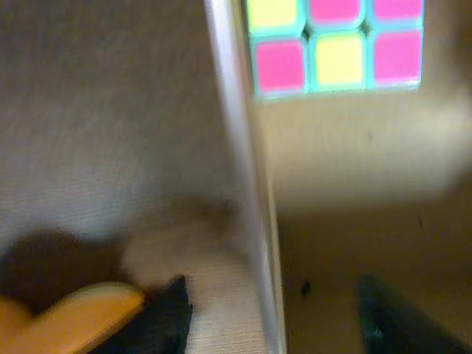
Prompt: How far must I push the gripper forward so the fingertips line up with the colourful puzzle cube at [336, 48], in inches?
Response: 1.5 in

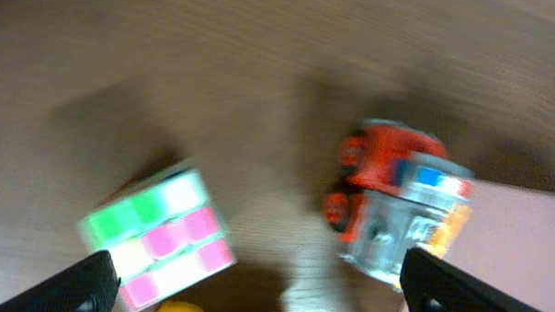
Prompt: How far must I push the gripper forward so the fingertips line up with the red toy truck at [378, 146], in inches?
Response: 4.0 in

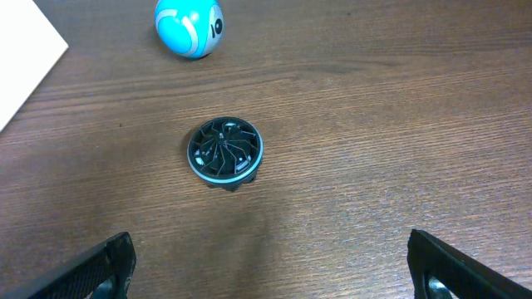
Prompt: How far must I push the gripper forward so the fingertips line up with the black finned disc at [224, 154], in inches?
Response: 3.7 in

